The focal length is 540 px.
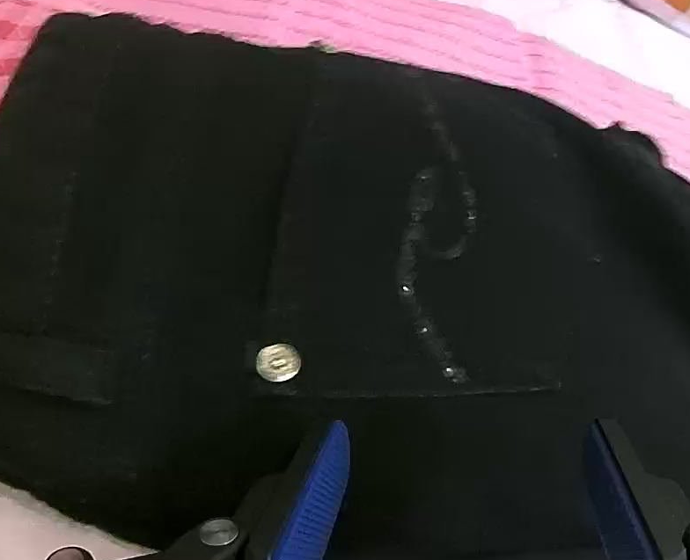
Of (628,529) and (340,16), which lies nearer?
(628,529)

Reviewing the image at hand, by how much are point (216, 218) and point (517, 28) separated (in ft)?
0.960

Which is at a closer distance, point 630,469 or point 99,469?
point 630,469

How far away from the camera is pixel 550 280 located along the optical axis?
196 mm

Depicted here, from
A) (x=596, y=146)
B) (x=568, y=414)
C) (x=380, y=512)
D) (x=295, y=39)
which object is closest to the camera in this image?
(x=380, y=512)

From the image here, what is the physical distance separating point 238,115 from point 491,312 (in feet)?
0.358

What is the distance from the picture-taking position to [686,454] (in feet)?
0.578

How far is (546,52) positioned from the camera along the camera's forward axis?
0.339 metres

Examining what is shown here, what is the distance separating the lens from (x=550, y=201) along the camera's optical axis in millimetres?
214

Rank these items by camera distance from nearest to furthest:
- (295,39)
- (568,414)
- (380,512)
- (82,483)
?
(82,483) → (380,512) → (568,414) → (295,39)

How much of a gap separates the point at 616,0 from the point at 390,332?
1.664 ft

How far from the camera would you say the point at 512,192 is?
0.207 m

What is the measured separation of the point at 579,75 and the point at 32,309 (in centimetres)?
35.6

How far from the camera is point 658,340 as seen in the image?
7.89 inches

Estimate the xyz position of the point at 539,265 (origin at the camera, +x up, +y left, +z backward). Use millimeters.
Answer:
(5, -74, -197)

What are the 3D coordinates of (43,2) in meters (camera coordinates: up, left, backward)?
(0.147, 0.174, -0.236)

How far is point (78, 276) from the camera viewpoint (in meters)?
0.136

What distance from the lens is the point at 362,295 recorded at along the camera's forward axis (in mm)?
168

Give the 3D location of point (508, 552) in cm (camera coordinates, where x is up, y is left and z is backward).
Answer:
(-8.2, -4.5, -14.2)

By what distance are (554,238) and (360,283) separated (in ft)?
0.294

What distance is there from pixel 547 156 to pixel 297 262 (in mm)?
128

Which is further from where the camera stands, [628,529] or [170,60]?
[170,60]

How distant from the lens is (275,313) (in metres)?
0.156
